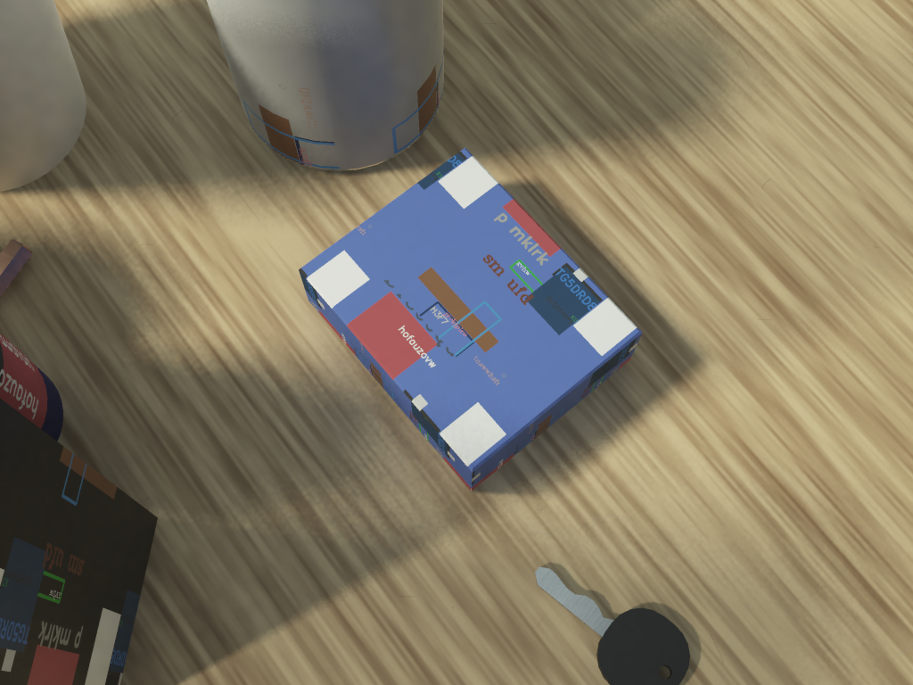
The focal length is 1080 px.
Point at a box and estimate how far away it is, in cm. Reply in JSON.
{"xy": [469, 316], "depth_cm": 33.5}
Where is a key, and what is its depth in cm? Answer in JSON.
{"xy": [626, 638], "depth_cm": 32.5}
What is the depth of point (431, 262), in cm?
34.1
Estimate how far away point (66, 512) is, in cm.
26.4
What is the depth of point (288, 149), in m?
0.373
